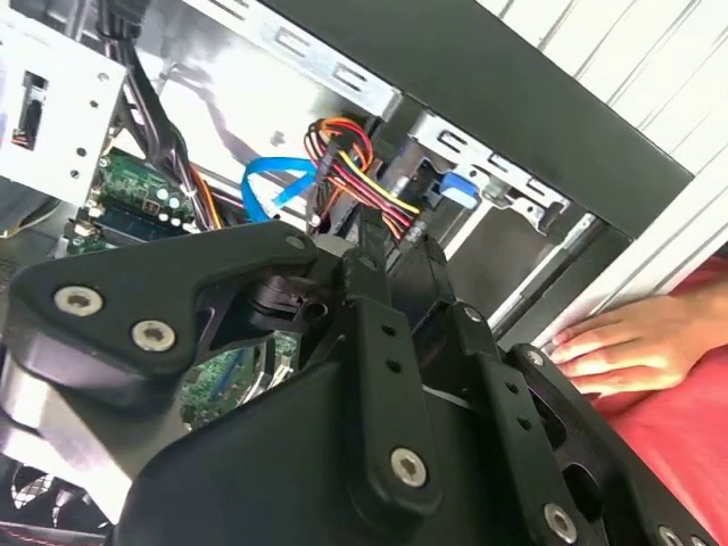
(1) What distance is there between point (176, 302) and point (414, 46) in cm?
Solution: 12.2cm
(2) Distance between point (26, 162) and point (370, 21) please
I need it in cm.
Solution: 13.7cm
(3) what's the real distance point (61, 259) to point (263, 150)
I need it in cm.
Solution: 28.5cm
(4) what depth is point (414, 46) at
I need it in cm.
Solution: 15.3cm
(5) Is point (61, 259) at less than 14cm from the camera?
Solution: Yes
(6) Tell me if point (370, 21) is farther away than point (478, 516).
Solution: Yes
